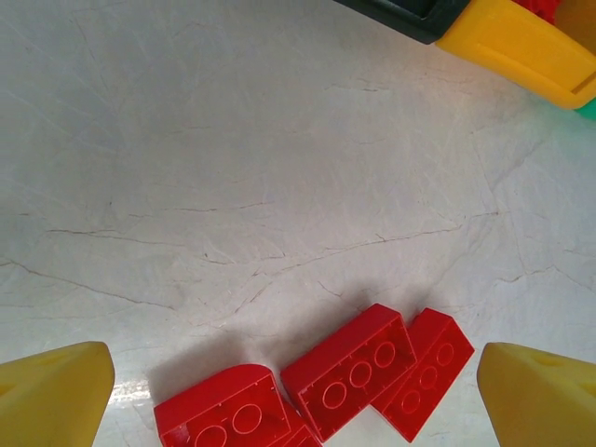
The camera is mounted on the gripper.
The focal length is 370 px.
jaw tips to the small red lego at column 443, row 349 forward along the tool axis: 0.081 m
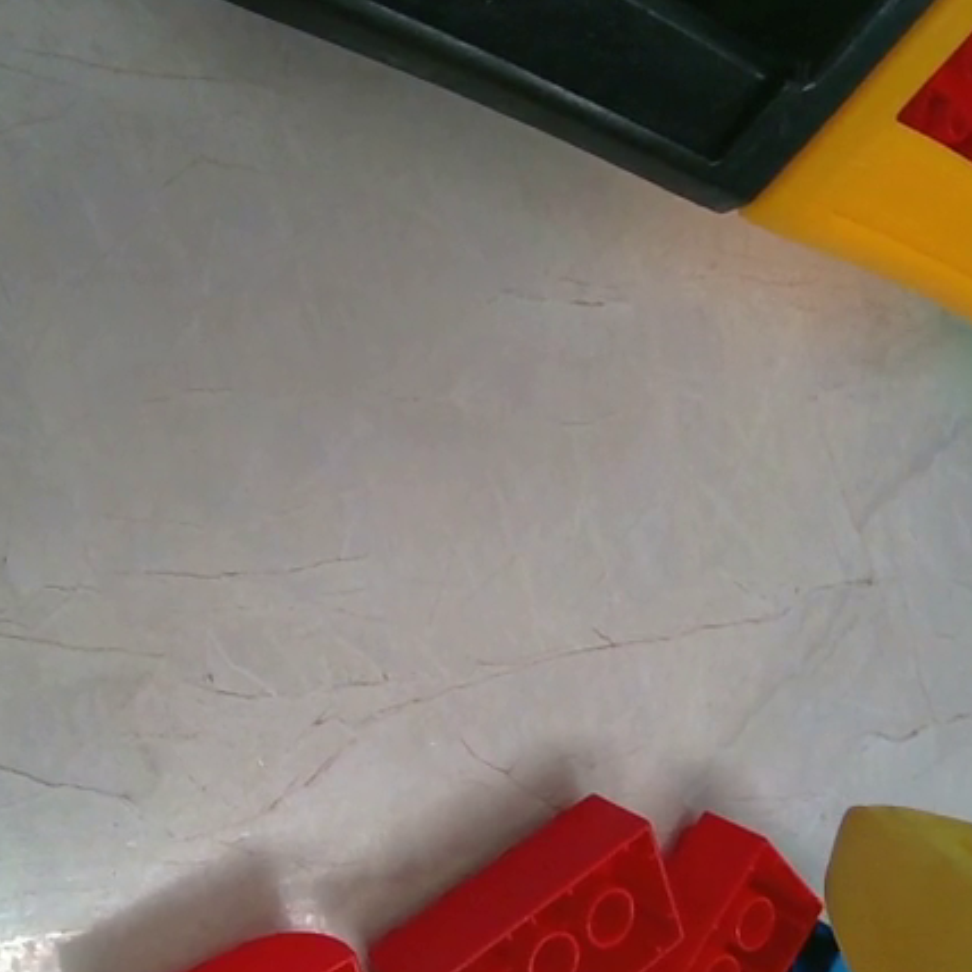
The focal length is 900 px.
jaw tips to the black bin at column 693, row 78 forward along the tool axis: 0.108 m
